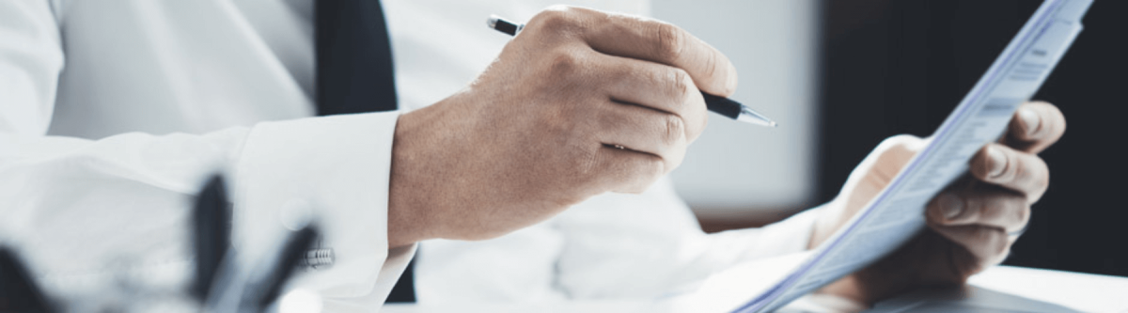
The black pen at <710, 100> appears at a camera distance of 32 centimetres.
